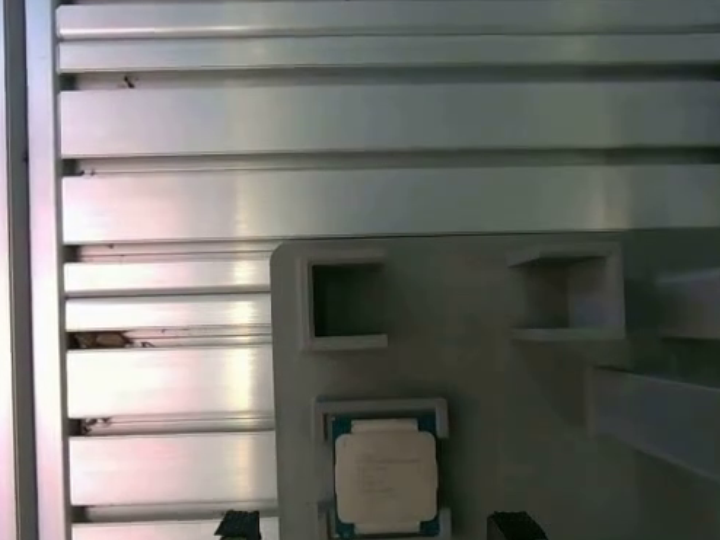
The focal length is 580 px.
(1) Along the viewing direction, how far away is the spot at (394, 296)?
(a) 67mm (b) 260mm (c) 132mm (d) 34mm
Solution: b
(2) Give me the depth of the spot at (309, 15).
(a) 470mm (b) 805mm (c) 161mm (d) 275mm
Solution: d
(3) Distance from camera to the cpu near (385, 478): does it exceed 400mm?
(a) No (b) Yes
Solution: a
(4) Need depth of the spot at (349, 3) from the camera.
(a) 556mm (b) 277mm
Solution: b
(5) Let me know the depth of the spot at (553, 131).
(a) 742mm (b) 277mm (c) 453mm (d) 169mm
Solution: b
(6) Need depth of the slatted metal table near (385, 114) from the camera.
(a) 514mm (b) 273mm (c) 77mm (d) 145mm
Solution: b
